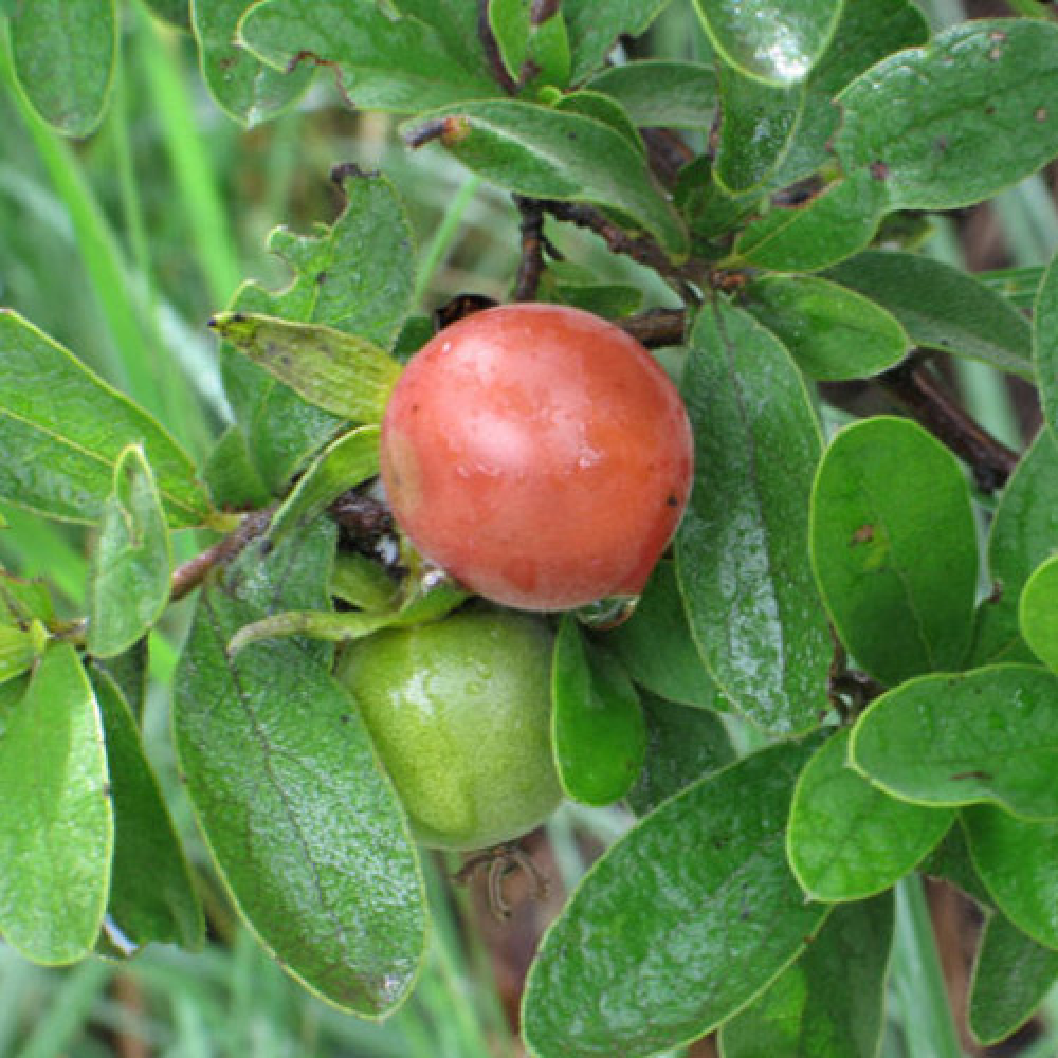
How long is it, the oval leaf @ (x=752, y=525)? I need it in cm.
My estimate is 2.8 centimetres.
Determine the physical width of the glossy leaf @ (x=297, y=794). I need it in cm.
That'd be about 1.3 centimetres.
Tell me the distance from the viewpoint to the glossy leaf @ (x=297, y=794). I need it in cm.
I'd say 16.2 centimetres.
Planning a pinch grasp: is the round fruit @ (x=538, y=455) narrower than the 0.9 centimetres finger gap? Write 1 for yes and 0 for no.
0
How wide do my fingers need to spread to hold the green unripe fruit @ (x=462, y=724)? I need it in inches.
I'd put it at 0.6 inches.
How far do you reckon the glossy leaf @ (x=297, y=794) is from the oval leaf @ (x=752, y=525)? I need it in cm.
It comes to 3.6 centimetres.
